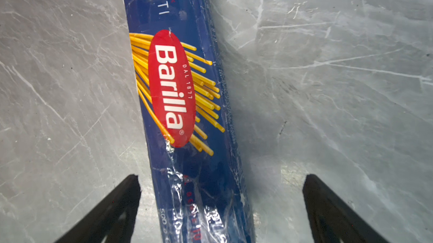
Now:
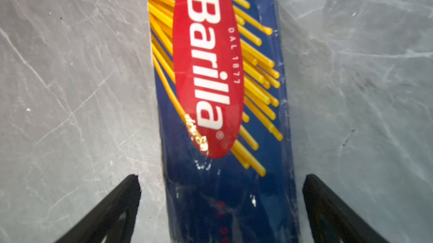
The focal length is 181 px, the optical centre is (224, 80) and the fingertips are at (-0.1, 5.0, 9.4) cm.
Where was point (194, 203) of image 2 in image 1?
[169, 180]
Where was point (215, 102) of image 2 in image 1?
[177, 112]
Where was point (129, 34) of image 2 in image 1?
[122, 73]
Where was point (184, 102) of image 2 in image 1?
[158, 114]
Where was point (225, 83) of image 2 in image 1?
[183, 99]
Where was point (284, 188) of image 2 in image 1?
[228, 162]
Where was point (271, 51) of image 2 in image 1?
[212, 75]
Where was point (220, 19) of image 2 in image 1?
[177, 60]
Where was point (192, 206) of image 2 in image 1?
[168, 182]
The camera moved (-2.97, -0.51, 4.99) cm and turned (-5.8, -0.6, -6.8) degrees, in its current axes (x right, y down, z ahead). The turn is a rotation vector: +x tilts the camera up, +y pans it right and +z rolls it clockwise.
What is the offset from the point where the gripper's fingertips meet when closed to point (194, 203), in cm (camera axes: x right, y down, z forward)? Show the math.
Match in image 1: (169, 180)
Lens distortion: small
Corrected for the turn = (169, 180) rotated by (5.8, 0.6, 6.8) degrees = (164, 150)
Disparity in y = 150 - 203 = -53 px
Pixels from centre = 150 - 80 = 70 px
Depth = (focal length * move down - pixels from centre * move ahead) / disparity = (181 * (-0.51) - 70 * 4.99) / (-53) = (-92.31 - 349.3) / (-53) = -441.61 / (-53) = 8.3 cm
Right of the camera: about -1.4 cm
Down from the camera: about 5.3 cm
From the fingertips = (right, down, depth) - fingertips = (-1.4, 5.3, 8.3) - (-0.1, 5.0, 9.4) = (-1.3, 0.3, -1.1) cm
Would the fingertips close on that exact spot? yes
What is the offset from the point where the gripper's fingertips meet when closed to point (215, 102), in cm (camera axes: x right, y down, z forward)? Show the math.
Match in image 1: (177, 112)
Lens distortion: small
Corrected for the turn = (177, 112) rotated by (5.8, 0.6, 6.8) degrees = (177, 88)
Disparity in x = 177 - 215 = -38 px
Pixels from centre = 177 - 224 = -47 px
Depth = (focal length * move right - pixels from centre * move ahead) / disparity = (181 * (-2.97) - (-47) * 4.99) / (-38) = (-537.57 - (-234.53)) / (-38) = -303.04 / (-38) = 8.0 cm
Right of the camera = (x - centre x) * depth / focal length = (215 - 224) * 8.0 / 181 = -0.4 cm
Down from the camera = (y - centre y) * depth / focal length = (102 - 80) * 8.0 / 181 = 1.0 cm
From the fingertips = (right, down, depth) - fingertips = (-0.4, 1.0, 8.0) - (-0.1, 5.0, 9.4) = (-0.3, -4.0, -1.4) cm
Would the fingertips close on that exact spot? no
